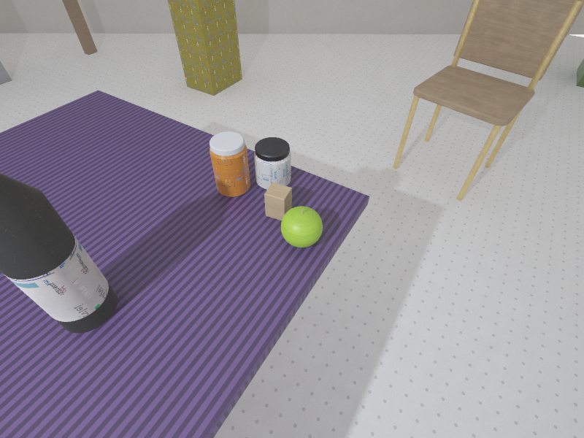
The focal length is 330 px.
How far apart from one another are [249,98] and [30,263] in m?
2.231

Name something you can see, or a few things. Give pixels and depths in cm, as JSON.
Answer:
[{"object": "jar", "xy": [272, 162], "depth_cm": 69.8}, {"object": "block", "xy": [277, 201], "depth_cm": 65.3}]

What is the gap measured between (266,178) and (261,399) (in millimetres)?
735

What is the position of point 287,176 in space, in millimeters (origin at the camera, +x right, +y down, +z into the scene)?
(-11, -97, 742)

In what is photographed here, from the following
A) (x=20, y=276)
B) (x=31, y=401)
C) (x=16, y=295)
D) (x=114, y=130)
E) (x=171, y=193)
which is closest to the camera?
(x=20, y=276)

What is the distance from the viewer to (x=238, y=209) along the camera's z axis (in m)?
0.713

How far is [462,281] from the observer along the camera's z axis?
53.07 inches

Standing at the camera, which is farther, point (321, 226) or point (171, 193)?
point (171, 193)

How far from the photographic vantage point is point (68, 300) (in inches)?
18.02

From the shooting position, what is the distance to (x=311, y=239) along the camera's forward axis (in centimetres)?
60.1

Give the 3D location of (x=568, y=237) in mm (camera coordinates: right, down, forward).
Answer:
(1292, 87, 1520)

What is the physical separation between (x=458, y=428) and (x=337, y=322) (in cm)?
47.6

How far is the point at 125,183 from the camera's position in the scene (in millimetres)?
768

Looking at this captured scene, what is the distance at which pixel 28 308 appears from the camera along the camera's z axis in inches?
21.51

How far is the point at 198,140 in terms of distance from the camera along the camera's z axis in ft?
2.935

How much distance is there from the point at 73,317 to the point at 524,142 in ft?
8.116

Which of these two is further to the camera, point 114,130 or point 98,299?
point 114,130

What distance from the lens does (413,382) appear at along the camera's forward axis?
3.529ft
